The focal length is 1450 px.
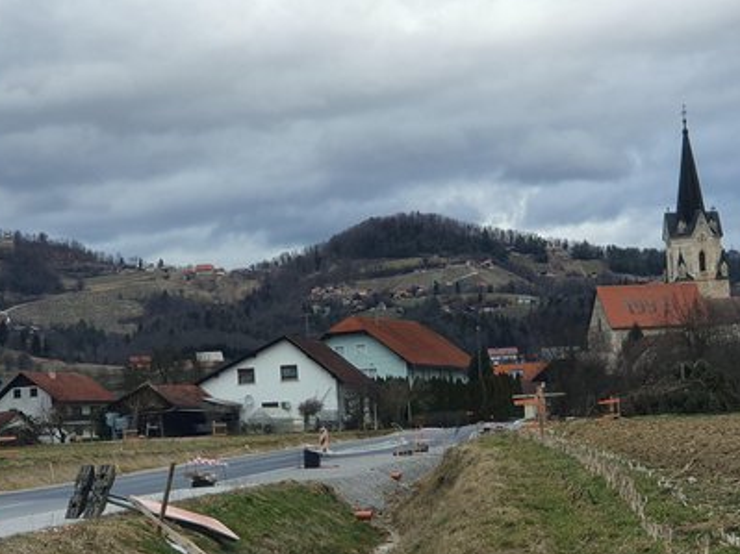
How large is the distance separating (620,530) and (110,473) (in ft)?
34.1

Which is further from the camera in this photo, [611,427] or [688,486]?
[611,427]

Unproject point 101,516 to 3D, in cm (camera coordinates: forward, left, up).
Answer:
(2407, 446, -397)

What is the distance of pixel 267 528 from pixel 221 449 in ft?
149

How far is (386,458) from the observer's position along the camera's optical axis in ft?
196

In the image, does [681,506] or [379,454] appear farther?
[379,454]

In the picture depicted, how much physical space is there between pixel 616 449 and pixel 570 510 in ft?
58.5

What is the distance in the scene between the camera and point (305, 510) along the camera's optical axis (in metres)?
34.1

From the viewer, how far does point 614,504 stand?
2141 cm

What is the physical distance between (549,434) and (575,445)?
12.0 metres

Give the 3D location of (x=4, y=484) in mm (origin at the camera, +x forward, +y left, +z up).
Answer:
(47026, 11832, -6732)

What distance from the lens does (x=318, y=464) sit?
51907 mm

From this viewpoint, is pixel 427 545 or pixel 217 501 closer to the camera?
pixel 427 545

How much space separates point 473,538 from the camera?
19.6m

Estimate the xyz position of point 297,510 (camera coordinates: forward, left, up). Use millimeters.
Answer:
(33425, 1667, -5390)

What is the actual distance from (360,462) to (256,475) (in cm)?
1083

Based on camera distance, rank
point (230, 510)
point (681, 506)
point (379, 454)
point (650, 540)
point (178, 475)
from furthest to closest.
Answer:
point (379, 454), point (178, 475), point (230, 510), point (681, 506), point (650, 540)

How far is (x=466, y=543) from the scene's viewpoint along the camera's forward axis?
62.9ft

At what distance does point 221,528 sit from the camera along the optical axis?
83.0 ft

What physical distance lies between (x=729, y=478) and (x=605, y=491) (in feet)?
7.74

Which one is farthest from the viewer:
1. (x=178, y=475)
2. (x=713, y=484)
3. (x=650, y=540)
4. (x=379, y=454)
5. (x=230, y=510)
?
(x=379, y=454)

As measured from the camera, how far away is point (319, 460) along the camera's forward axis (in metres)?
53.9

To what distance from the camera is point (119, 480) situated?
48255 millimetres
